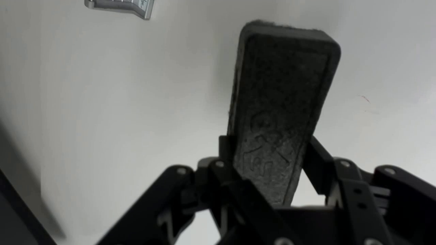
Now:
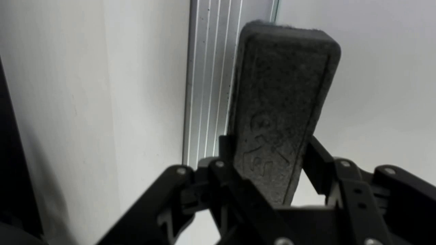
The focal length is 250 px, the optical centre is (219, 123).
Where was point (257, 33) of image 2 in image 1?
moved
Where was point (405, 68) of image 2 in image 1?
out of view
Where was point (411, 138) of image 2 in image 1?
out of view
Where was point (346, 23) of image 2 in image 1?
out of view
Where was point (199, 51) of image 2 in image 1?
out of view
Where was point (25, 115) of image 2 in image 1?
out of view
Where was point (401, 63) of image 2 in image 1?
out of view
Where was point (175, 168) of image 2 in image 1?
on the gripper
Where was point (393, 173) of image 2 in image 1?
on the gripper
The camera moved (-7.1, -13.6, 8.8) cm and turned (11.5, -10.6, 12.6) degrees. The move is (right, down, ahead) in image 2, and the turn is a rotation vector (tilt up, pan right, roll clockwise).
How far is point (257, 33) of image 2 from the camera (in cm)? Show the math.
Same point in image 1: it moved, so can't triangulate
Estimated depth ≈ 12.8 cm
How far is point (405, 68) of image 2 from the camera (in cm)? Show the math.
Same point in image 1: out of view, so can't triangulate
Estimated depth ≈ 18.4 cm
